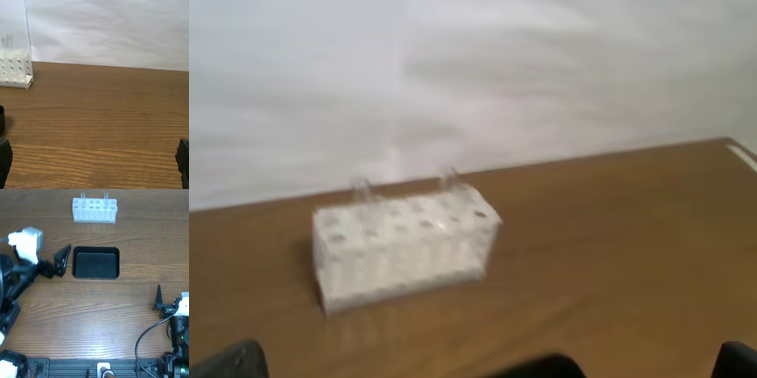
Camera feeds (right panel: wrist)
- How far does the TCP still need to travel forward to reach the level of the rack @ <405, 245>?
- roughly 0.309 meters
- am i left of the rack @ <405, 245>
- no
